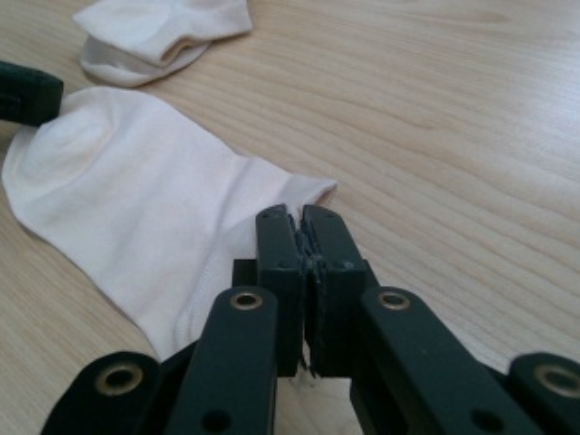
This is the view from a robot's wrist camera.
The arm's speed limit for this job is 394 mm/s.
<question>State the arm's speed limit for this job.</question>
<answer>The arm's speed limit is 394 mm/s.</answer>
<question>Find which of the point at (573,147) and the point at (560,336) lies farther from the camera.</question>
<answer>the point at (573,147)</answer>
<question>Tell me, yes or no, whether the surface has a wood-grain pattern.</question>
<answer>Yes, the surface has a light wood-grain pattern.</answer>
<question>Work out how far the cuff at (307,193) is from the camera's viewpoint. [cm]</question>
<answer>16cm</answer>
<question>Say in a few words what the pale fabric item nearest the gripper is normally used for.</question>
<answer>Wearing on a foot</answer>
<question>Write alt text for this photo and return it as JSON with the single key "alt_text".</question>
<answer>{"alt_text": "A black robot gripper over a pale sock on a light wood-grain surface, with another folded pale fabric item behind it."}</answer>
